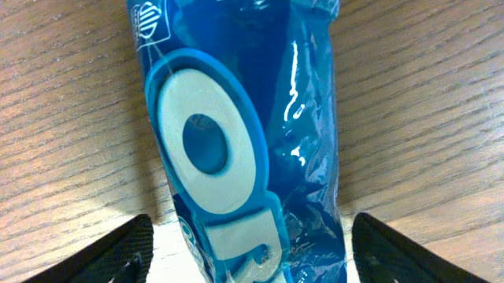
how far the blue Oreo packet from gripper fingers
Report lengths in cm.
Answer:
6
